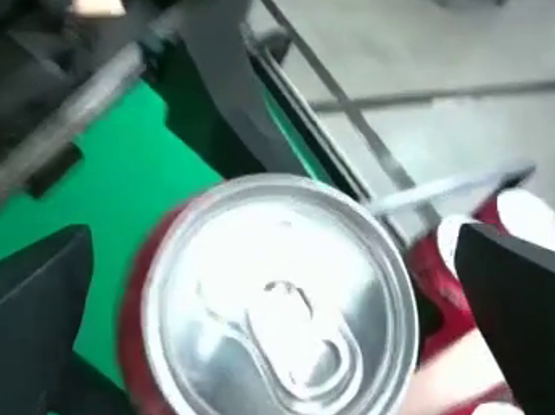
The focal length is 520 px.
What's the spacing between the jaw tips and the can at 269,319?
Answer:
0.015 meters.
